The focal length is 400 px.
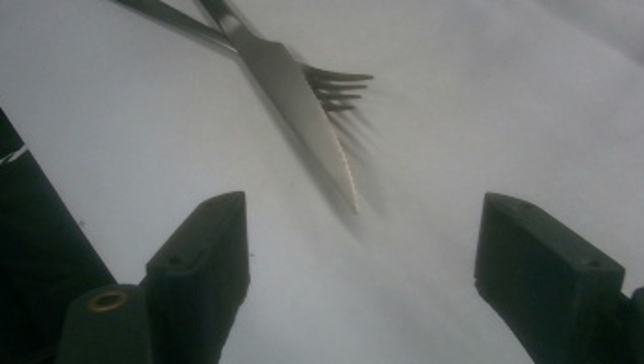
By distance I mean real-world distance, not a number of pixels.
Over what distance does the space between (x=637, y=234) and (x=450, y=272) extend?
0.077m

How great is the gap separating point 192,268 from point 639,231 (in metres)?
0.178

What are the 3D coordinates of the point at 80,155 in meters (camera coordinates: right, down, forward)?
(-0.127, -0.014, 0.213)

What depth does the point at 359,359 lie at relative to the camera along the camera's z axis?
16.3cm

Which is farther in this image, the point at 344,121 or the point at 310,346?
the point at 344,121

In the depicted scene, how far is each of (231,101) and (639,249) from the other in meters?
0.195

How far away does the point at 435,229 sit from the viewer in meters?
0.175

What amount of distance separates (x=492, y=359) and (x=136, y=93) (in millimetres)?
215

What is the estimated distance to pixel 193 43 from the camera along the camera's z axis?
0.225 metres

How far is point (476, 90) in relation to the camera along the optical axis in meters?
0.192

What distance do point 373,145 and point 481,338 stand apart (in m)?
0.095

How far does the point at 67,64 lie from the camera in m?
0.234

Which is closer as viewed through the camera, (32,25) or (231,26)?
(231,26)

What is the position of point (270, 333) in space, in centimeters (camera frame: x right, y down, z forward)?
(-2.2, 6.5, 17.1)

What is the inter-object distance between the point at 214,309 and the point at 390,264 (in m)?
0.109

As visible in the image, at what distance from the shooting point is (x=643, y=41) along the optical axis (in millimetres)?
187

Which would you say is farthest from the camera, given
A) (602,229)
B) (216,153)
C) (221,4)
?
(221,4)

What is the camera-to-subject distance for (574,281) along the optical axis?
0.064 meters

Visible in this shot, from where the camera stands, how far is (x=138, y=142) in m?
0.211

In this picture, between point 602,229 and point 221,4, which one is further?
point 221,4

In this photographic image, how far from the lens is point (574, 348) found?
0.218ft

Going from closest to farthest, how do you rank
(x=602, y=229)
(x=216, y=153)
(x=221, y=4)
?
(x=602, y=229) < (x=216, y=153) < (x=221, y=4)

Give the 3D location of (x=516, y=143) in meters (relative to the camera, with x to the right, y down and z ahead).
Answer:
(0.088, -0.017, 0.181)
